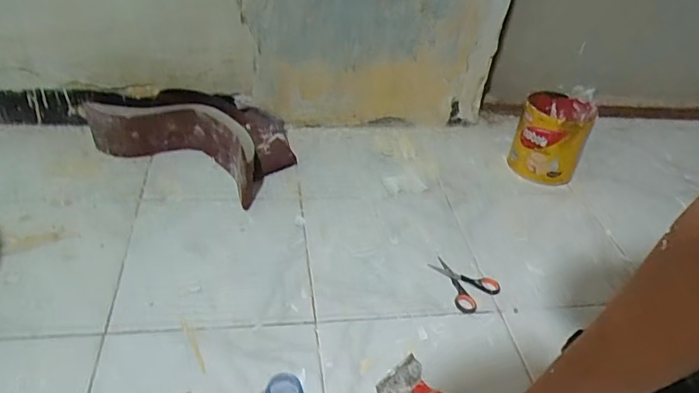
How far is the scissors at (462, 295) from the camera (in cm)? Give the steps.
Opposite edges: (437, 257), (476, 309)
Actual span across the line of sight ≈ 11.0 cm
Apparent span = √((476 - 437)² + (309 - 257)²) = 65 px
Focal length ≈ 500 px
Distance from the camera = focal length · actual span / apparent span = 500 · 11.0 / 65 = 84.6 cm
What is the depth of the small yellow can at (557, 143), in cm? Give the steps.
Opposite edges: (565, 94), (536, 182)
Actual span across the line of sight ≈ 20.2 cm
Apparent span = √((565 - 536)² + (182 - 94)²) = 93 px
Distance from the camera = focal length · actual span / apparent span = 500 · 20.2 / 93 = 108.6 cm
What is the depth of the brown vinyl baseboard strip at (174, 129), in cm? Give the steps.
Opposite edges: (99, 96), (283, 169)
Actual span across the line of sight ≈ 41.3 cm
Apparent span = √((283 - 99)² + (169 - 96)²) = 198 px
Distance from the camera = focal length · actual span / apparent span = 500 · 41.3 / 198 = 104.3 cm
